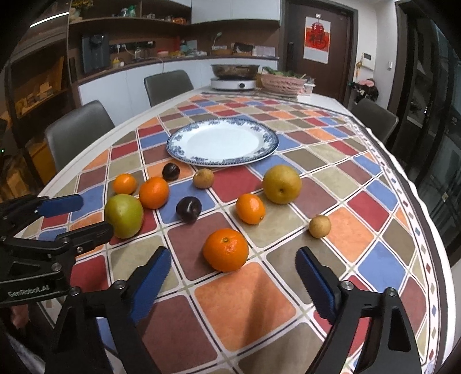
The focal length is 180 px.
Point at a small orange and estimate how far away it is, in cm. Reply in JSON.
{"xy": [250, 208], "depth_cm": 18.1}
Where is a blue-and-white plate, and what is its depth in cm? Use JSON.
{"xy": [221, 142], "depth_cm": 33.2}
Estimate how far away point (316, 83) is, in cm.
179.2
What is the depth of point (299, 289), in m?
0.139
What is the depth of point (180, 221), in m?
0.196
